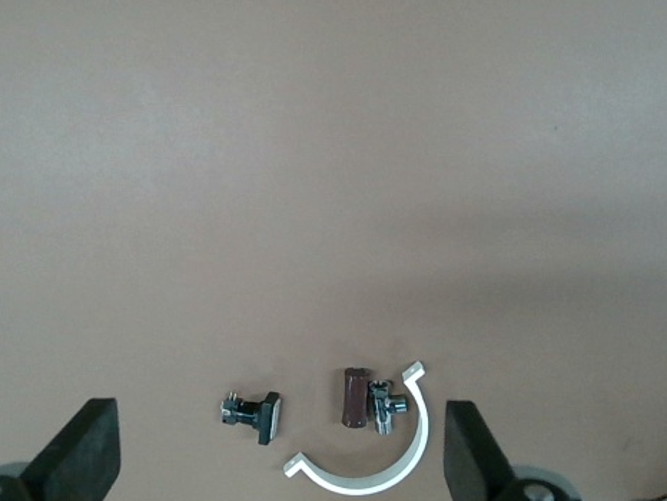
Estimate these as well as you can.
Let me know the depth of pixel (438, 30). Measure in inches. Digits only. 23.5
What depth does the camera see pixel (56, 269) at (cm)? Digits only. 61.9
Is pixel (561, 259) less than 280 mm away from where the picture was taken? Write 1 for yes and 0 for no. 0
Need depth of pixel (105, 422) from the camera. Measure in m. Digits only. 0.142
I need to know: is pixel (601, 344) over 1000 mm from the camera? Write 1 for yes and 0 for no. 0
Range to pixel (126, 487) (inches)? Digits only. 26.0
